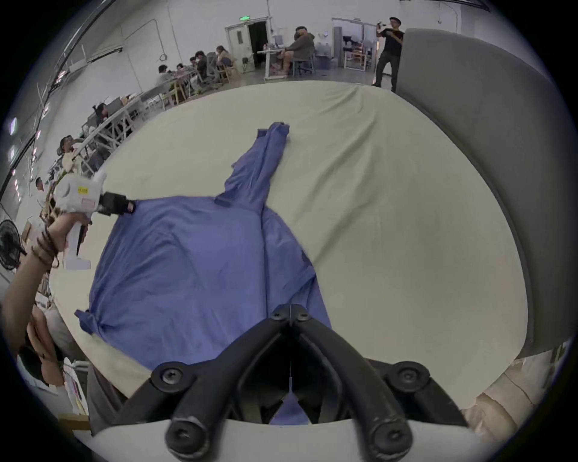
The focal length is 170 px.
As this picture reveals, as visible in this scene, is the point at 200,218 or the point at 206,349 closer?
the point at 206,349

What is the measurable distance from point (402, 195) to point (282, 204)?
0.741 ft

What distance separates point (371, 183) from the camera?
292 mm

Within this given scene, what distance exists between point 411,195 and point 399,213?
0.066 metres

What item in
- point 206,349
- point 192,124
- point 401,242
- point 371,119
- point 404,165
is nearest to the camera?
point 206,349

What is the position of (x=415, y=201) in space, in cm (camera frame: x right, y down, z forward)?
(24.0, -5.5, 26.5)

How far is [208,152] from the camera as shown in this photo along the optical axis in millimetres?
397

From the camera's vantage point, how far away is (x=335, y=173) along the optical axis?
0.312 metres

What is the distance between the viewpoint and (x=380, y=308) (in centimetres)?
18.6

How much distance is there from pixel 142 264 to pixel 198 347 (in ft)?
0.595

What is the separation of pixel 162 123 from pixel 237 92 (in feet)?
1.589

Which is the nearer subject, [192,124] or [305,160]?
[305,160]

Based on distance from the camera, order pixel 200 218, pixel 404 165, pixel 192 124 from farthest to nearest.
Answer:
pixel 192 124
pixel 404 165
pixel 200 218

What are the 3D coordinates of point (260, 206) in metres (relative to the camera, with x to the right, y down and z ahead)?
(-0.046, -0.040, 0.268)

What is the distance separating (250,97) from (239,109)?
181mm

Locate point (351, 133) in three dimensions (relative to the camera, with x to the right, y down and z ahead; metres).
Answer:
(0.170, -0.265, 0.394)

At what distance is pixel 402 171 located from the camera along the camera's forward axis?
30.9 cm

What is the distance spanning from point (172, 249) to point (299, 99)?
2.324ft

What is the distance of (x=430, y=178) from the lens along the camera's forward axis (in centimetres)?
29.7

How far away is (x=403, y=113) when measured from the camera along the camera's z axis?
1.646ft

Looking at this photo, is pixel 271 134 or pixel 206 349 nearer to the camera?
pixel 206 349

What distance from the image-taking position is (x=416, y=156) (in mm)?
339

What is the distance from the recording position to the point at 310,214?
0.266 m
